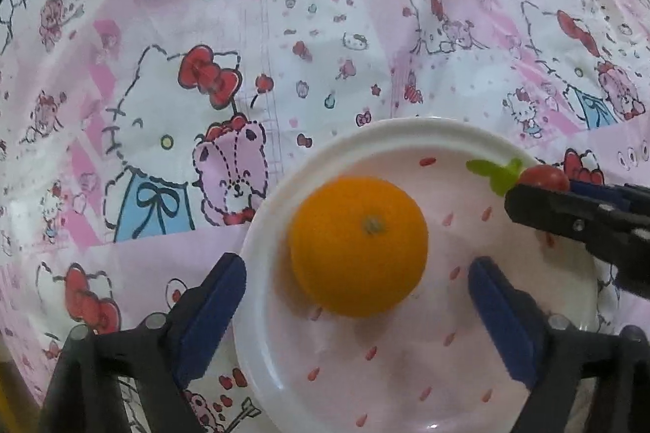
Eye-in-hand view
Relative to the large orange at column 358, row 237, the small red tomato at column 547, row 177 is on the right in the image.
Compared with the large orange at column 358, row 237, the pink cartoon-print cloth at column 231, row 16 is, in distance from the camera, farther.
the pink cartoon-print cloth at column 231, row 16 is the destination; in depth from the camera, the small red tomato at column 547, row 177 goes farther
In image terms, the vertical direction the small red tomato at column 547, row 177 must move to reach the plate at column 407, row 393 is down.
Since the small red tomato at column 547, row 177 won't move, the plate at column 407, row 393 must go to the right in the image to meet it.
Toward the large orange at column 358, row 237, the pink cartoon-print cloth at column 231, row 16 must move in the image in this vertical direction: down.
